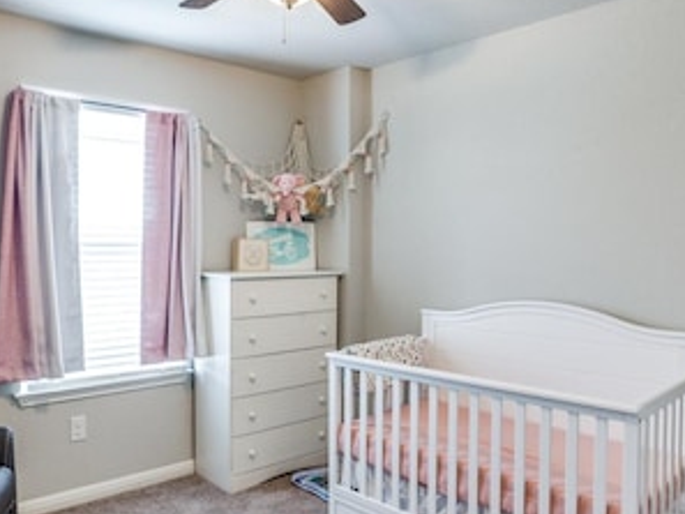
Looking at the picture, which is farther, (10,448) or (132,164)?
(132,164)

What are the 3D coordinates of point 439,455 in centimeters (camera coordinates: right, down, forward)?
(37, 78, 252)

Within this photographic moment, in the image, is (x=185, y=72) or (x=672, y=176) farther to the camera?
(x=185, y=72)

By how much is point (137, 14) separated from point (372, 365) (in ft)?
6.31

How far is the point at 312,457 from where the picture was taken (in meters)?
3.61

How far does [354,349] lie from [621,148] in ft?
4.96

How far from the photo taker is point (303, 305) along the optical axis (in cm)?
355

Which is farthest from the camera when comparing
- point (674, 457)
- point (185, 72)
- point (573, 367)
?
point (185, 72)

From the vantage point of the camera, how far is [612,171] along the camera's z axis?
9.23 feet

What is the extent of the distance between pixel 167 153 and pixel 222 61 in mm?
670

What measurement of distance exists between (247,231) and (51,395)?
1.39 metres

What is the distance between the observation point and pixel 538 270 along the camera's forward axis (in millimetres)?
3069

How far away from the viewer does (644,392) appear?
267 centimetres

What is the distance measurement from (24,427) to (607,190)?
2.91 metres

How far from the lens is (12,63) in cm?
279

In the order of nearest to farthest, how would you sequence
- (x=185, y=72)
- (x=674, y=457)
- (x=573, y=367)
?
1. (x=674, y=457)
2. (x=573, y=367)
3. (x=185, y=72)

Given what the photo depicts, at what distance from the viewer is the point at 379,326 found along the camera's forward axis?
150 inches

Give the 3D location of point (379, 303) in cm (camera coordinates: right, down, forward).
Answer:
(21, 27, 380)

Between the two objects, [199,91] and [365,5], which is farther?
[199,91]

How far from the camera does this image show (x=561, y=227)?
299 centimetres

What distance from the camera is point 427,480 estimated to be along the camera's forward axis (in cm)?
252

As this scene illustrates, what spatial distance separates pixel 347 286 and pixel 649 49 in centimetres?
198

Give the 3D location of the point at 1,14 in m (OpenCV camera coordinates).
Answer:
(-1.60, -1.13, 2.75)
